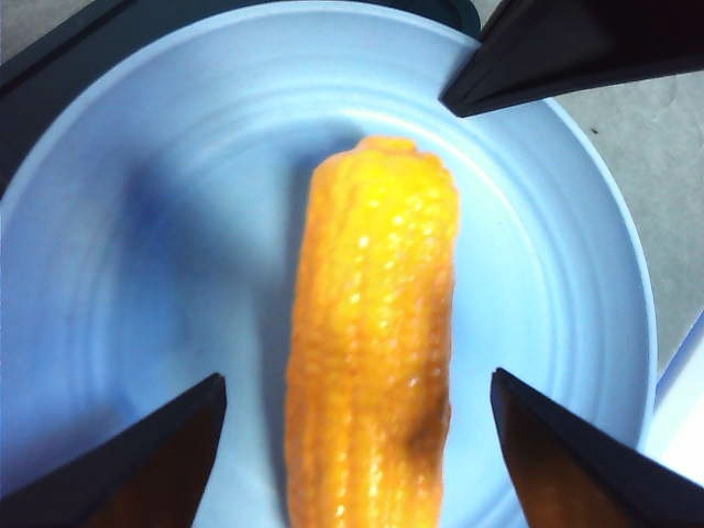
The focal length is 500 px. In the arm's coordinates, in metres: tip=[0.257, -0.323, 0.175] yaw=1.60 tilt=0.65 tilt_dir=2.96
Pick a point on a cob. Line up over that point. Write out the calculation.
Cob: pixel (369, 353)
Where the gripper would land: (349, 388)
Error right in the image ≈ 0.006 m
Error up in the image ≈ 0.010 m
Image right, in the arm's axes = (cos(yaw), sin(yaw)) = (cos(1.60), sin(1.60)) = (-0.029, 1.000)
Image up, in the arm's axes = (-sin(yaw), cos(yaw)) = (-1.000, -0.029)
Move = error right * image right + error up * image up = 0.006 * (-0.029, 1.000) + 0.010 * (-1.000, -0.029) = (-0.010, 0.006) m
Goal = tip + move = (0.257, -0.323) + (-0.010, 0.006) = (0.247, -0.317) m
Distance to move = sqrt((-0.010)^2 + 0.006^2) = 0.012 m
Lined up to begin with (within 0.02 m)? 0.012 < 0.02, so yes
